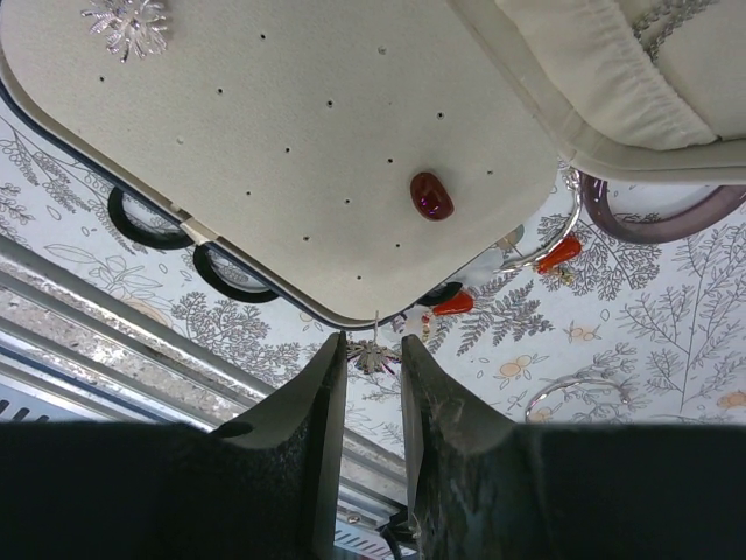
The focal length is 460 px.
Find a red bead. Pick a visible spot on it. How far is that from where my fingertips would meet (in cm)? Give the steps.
Where the fingertips would meet: pixel (375, 342), depth ≈ 14.9 cm
Red bead: pixel (431, 198), depth ≈ 15.0 cm
Ahead = object depth − fingertip depth = 15.0 − 14.9 = 0.1 cm
Right of the fingertips ≈ 1.9 cm
Down from the fingertips ≈ -4.7 cm
Distance = √(ahead² + right² + down²) = √(0.1² + 1.9² + (-4.7)²) = 5.1 cm
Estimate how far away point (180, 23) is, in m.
0.12
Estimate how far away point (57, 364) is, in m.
0.24
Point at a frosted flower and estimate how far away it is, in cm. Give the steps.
Position in the image: (133, 26)
Edges: (90, 31), (164, 31)
Span in pixels = 164 − 90 = 74 px
True span ≈ 2.0 cm
Distance = focal length × true span / span in pixels = 460 × 2.0 / 74 = 12.4 cm
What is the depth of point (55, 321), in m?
0.23
